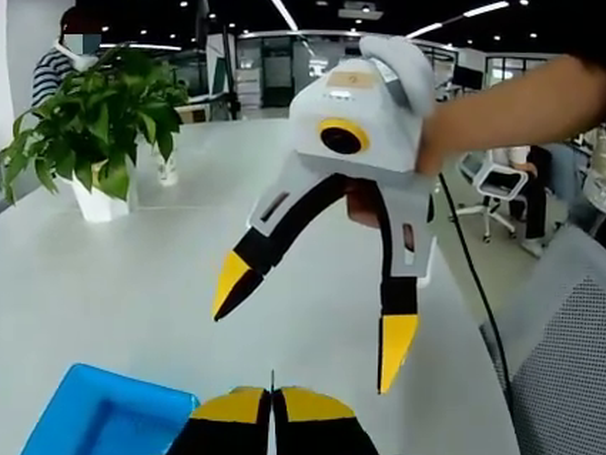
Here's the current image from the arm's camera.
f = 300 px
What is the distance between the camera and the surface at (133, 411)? 19 centimetres
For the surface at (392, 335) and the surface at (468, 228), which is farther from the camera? The surface at (468, 228)
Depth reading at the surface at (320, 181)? 20 centimetres
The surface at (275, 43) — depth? 512 centimetres
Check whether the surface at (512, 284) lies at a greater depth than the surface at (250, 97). No
